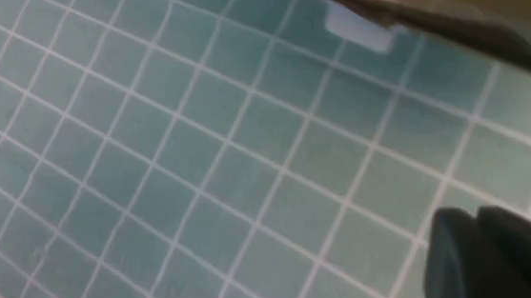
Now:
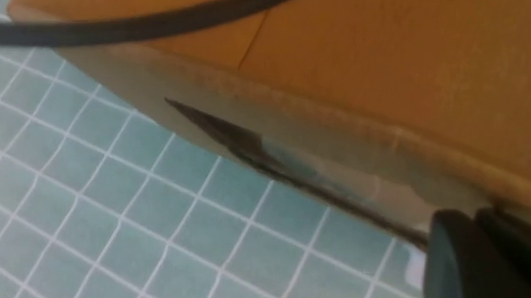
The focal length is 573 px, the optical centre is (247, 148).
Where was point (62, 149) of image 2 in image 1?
out of view
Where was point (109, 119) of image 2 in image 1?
out of view
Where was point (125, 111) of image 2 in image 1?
out of view
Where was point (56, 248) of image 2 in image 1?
[73, 19]
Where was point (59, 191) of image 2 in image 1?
out of view
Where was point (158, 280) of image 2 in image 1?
[166, 38]
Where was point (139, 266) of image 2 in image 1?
[149, 28]
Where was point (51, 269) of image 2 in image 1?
[70, 38]
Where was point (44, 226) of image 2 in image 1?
[60, 2]
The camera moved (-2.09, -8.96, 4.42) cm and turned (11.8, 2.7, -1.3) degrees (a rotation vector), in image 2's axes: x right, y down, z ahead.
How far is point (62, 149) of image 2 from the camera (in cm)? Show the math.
In image 1: out of view, so can't triangulate
Depth by eye ≈ 50.0 cm
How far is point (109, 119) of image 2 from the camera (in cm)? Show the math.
In image 1: out of view, so can't triangulate
Depth by eye ≈ 49.9 cm
